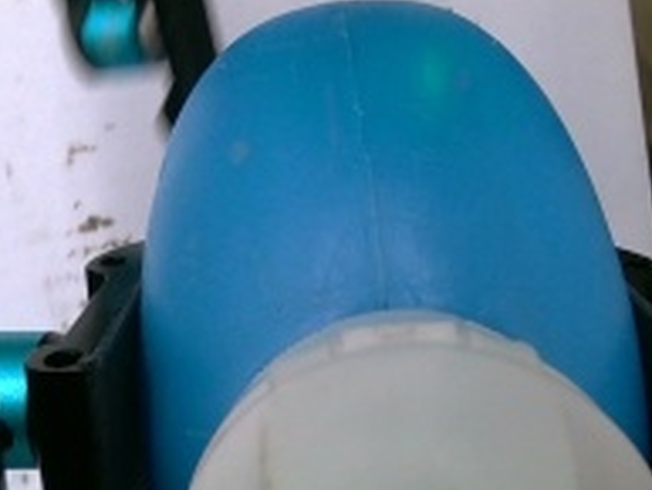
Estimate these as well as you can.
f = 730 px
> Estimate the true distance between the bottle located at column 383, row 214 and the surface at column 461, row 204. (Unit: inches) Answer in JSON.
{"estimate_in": 0.4}
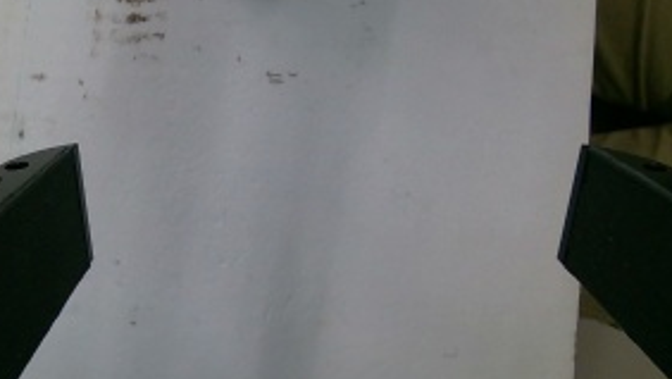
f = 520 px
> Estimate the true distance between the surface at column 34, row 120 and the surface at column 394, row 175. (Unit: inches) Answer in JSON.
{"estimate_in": 7.4}
